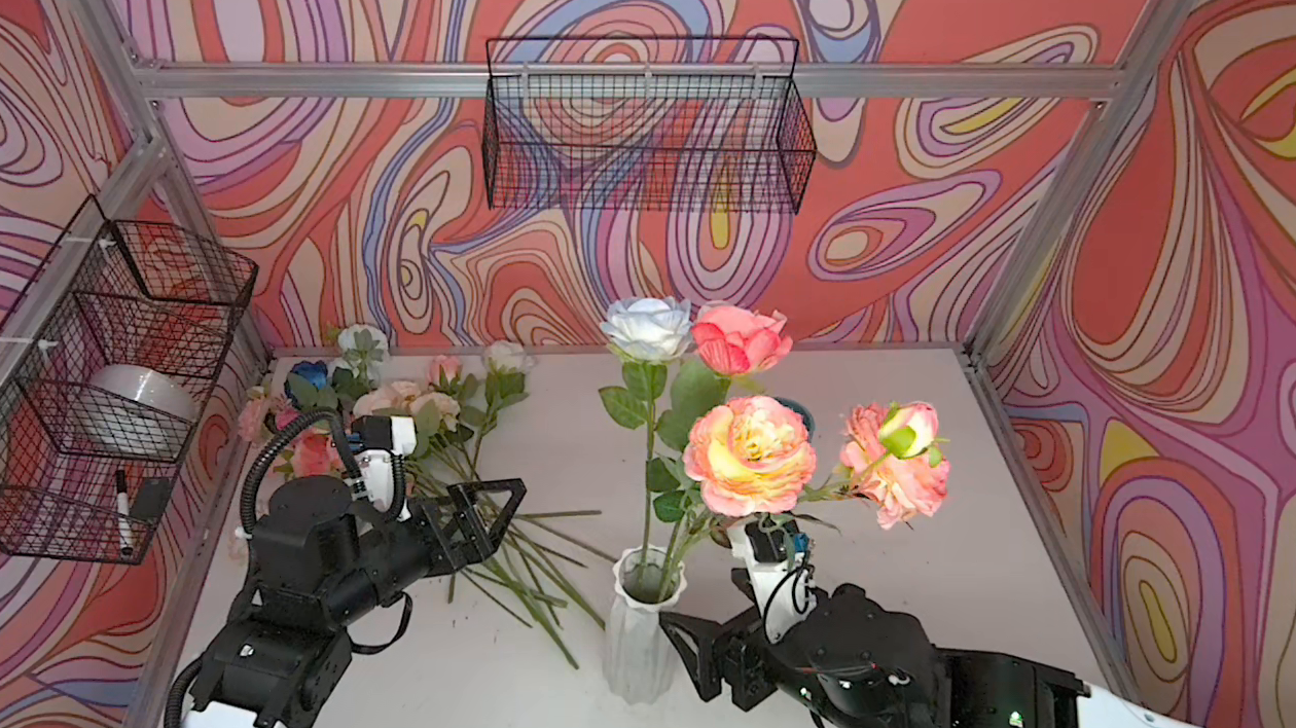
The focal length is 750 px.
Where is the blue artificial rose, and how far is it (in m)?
(315, 372), 1.081 m
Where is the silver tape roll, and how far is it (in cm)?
(142, 389), 74.4 cm
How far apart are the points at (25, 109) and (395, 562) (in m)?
0.612
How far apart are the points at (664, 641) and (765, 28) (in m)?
0.729
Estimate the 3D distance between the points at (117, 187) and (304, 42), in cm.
27.9
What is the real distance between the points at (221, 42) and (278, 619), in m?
0.727
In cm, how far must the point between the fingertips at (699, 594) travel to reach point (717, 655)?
9.7
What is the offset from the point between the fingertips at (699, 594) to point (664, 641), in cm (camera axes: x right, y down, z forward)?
-2.3, 6.2, 7.4
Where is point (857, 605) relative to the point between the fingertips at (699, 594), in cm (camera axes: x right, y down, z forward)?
7.3, -3.5, -18.4
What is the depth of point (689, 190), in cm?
108.2
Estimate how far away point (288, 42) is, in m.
0.906
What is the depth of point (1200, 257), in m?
0.834
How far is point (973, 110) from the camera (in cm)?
99.9
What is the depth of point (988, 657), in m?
0.495
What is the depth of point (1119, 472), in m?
0.964
